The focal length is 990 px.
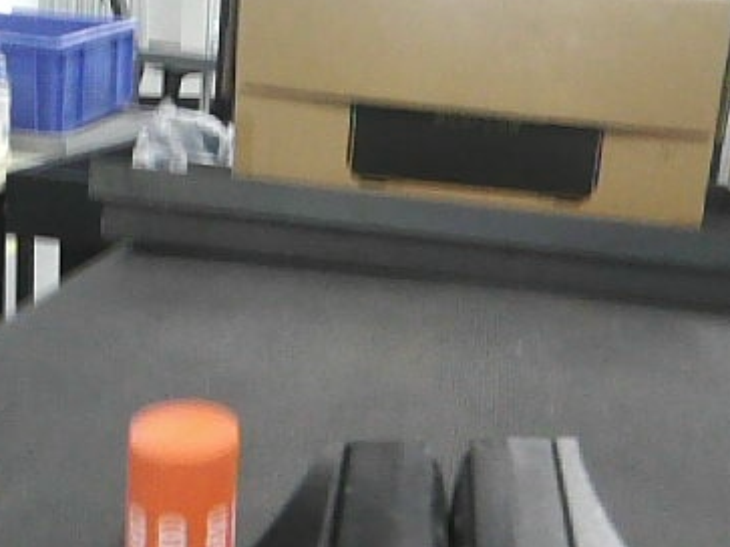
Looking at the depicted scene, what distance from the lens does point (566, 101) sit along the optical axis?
0.897 m

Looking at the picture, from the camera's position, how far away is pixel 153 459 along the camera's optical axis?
1.334 feet

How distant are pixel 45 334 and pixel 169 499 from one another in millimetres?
381

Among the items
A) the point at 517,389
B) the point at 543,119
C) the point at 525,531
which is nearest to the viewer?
the point at 525,531

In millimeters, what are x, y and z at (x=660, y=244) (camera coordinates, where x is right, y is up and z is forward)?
(269, 26, 892)

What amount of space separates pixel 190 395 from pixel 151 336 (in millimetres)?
113

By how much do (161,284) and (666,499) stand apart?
0.485 m

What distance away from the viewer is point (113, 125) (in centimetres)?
174.0

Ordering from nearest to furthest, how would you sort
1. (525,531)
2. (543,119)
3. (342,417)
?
(525,531)
(342,417)
(543,119)

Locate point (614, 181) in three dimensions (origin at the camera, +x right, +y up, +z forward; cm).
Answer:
(23.4, 8.6, 92.1)

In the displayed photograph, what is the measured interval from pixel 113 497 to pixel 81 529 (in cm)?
3.2

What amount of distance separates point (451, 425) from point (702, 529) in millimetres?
167

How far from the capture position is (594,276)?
2.991 ft

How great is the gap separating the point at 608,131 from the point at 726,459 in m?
0.383

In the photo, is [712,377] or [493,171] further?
[493,171]

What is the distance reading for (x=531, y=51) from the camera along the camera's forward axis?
888 mm

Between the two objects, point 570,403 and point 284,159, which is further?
point 284,159

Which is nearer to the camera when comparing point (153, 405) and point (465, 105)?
point (153, 405)

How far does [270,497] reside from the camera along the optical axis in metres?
0.538

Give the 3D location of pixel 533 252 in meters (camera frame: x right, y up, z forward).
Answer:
(0.156, 0.019, 0.913)

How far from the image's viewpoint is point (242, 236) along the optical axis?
3.113 feet

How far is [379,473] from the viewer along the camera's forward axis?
10.5 centimetres

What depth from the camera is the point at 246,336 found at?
768mm
